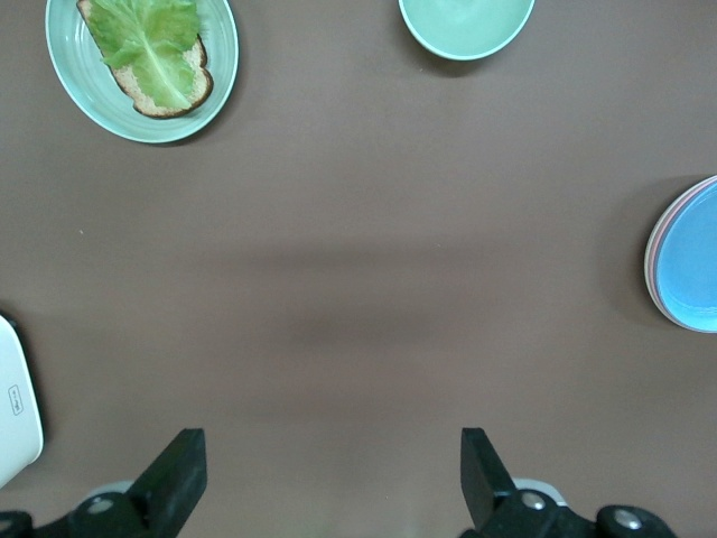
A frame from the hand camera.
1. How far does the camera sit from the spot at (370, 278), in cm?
roughly 53.8 cm
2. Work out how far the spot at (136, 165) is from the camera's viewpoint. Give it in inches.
roughly 19.9 in
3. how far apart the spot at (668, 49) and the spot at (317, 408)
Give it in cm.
roughly 59.1 cm
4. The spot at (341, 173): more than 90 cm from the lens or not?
no
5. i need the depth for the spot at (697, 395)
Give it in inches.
roughly 22.7 in
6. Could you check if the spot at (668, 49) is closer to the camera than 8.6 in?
no
